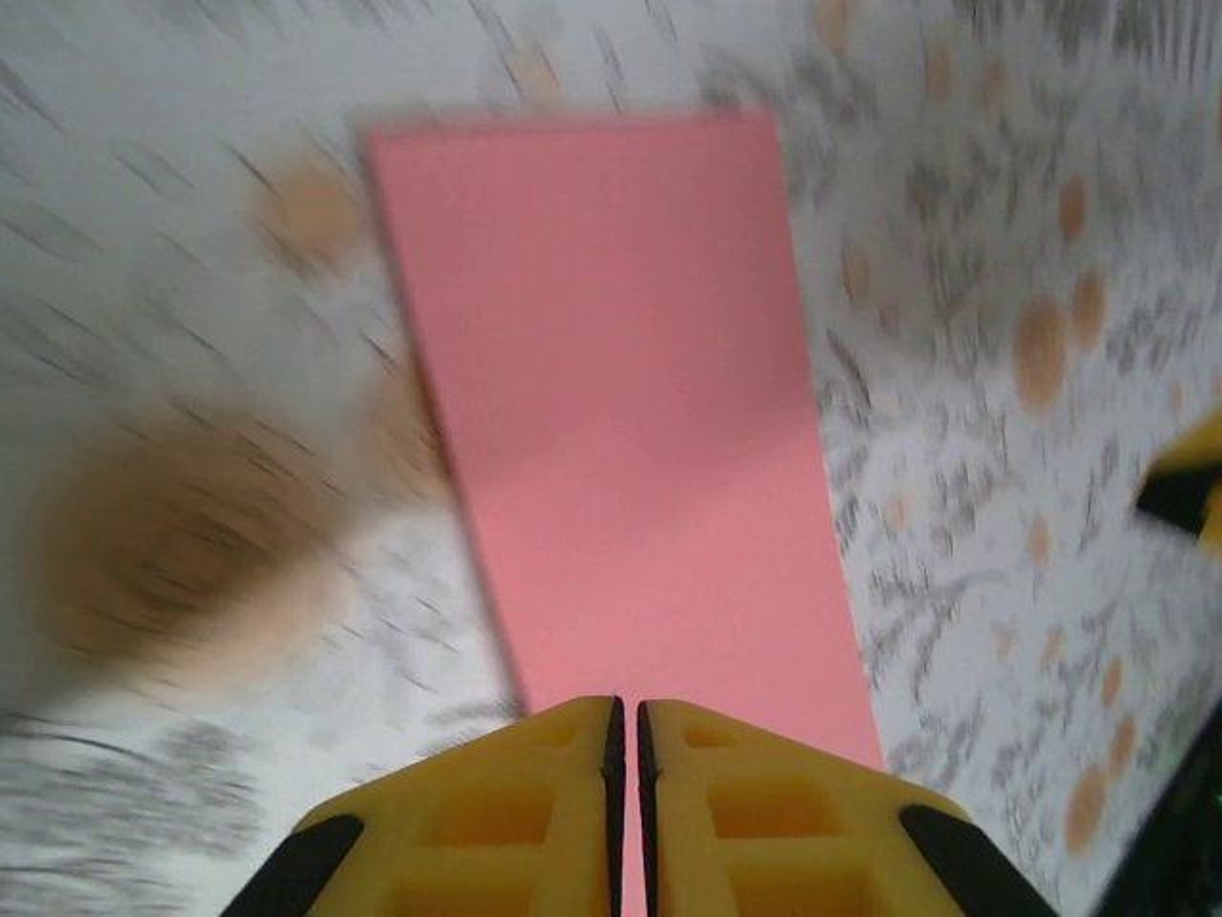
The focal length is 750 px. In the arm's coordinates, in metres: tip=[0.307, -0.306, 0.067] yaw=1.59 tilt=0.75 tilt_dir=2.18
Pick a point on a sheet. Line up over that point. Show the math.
Sheet: pixel (621, 402)
Where the gripper would land: (459, 639)
Error right in the picture ≈ 0.036 m
Error up in the picture ≈ 0.042 m
Picture right, in the arm's axes = (cos(yaw), sin(yaw)) = (cos(1.59), sin(1.59)) = (-0.019, 1.000)
Picture up, in the arm's axes = (-sin(yaw), cos(yaw)) = (-1.000, -0.019)
Move = error right * picture right + error up * picture up = 0.036 * (-0.019, 1.000) + 0.042 * (-1.000, -0.019) = (-0.043, 0.035) m
Target = tip + move = (0.307, -0.306) + (-0.043, 0.035) = (0.264, -0.271) m
Distance to move = sqrt((-0.043)^2 + 0.035^2) = 0.055 m
Lined up to begin with (within 0.02 m)? 0.055 >= 0.02, so no
